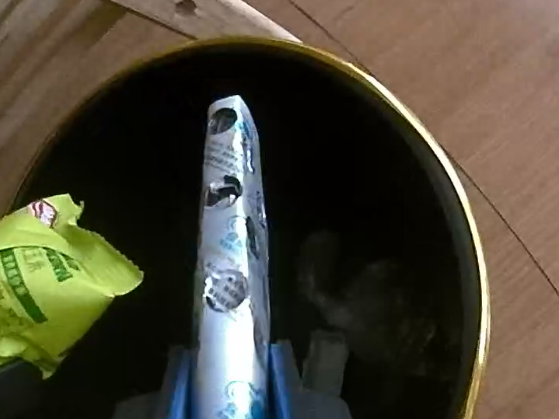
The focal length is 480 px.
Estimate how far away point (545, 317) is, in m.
0.350
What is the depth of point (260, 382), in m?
0.097
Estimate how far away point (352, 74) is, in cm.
17.1
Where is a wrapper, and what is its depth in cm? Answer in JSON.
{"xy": [233, 232], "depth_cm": 12.2}
